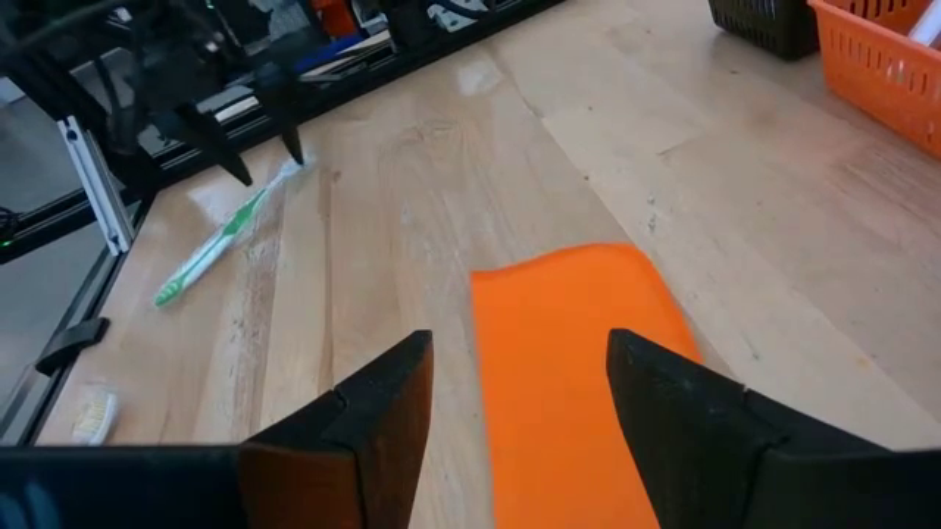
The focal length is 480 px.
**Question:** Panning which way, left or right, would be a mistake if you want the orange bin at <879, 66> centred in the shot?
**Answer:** Left

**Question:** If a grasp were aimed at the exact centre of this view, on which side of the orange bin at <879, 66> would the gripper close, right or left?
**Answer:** Left

